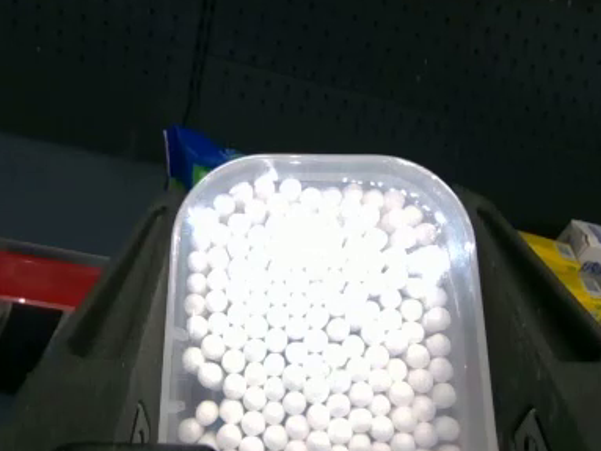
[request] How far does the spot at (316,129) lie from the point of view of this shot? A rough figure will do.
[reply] 67 centimetres
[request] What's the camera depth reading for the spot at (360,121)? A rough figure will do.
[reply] 66 centimetres
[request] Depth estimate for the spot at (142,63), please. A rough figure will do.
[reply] 61 centimetres
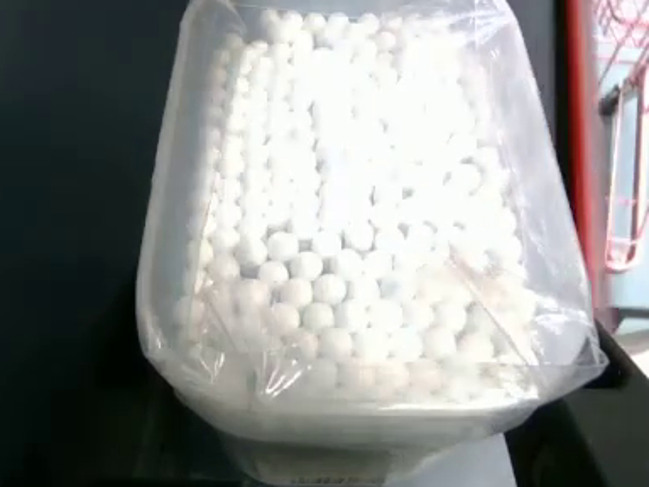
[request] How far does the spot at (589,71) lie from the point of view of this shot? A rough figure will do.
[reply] 26 centimetres
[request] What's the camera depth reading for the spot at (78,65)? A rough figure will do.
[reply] 23 centimetres
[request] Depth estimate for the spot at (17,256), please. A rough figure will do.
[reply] 20 centimetres
